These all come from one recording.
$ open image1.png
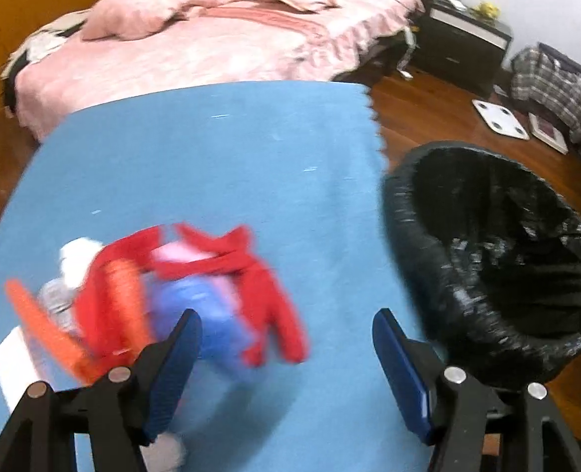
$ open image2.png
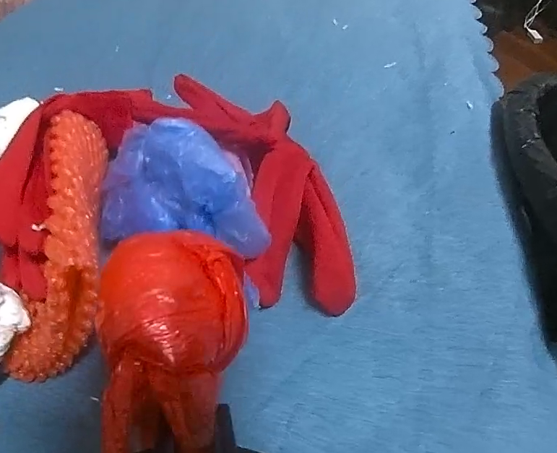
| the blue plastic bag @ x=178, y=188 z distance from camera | 180 mm. |
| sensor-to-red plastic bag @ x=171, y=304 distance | 116 mm. |
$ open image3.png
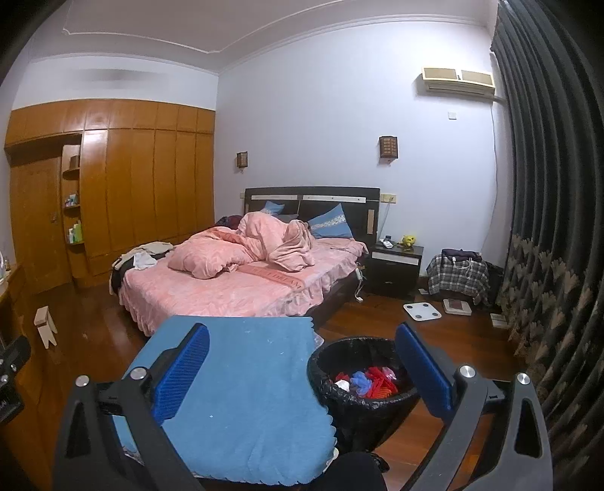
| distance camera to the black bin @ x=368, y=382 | 609 mm. |
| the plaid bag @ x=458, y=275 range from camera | 1805 mm. |
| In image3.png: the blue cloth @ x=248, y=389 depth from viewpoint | 520 mm. |
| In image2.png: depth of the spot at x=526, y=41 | 1380 mm. |
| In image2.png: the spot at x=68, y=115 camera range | 214 mm. |
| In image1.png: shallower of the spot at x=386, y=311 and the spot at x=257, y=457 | The spot at x=386, y=311. |
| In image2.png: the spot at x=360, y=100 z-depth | 303 mm. |
